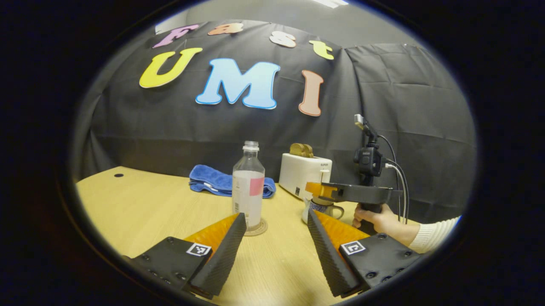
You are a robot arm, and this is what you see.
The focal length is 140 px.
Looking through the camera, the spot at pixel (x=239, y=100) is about 568 mm away.
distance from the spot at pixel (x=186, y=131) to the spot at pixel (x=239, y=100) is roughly 293 mm
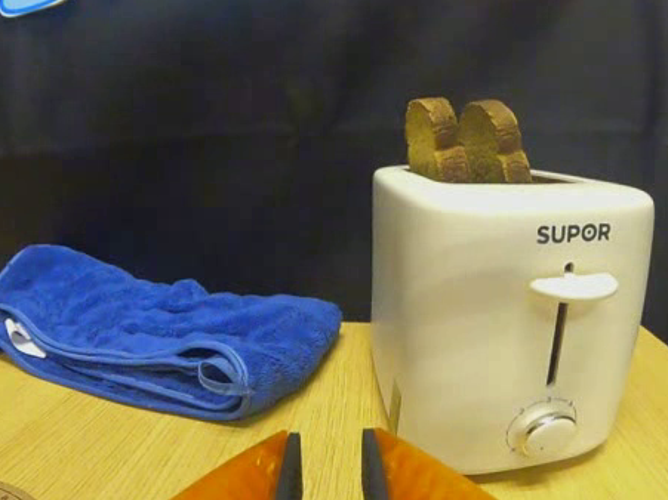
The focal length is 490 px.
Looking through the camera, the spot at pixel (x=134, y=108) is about 388 mm away.
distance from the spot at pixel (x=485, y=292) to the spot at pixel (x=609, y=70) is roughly 353 mm
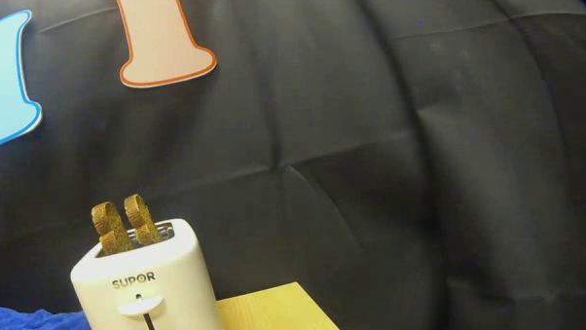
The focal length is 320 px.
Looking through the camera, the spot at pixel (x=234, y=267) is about 463 mm away.
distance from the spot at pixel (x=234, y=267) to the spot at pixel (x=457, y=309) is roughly 360 mm
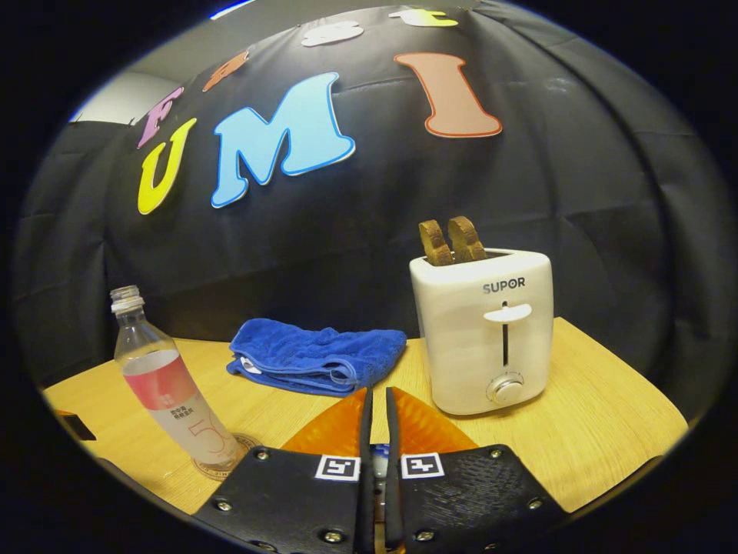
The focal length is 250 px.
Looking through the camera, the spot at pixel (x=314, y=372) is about 290 mm away.
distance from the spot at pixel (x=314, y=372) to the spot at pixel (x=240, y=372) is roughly 174 mm
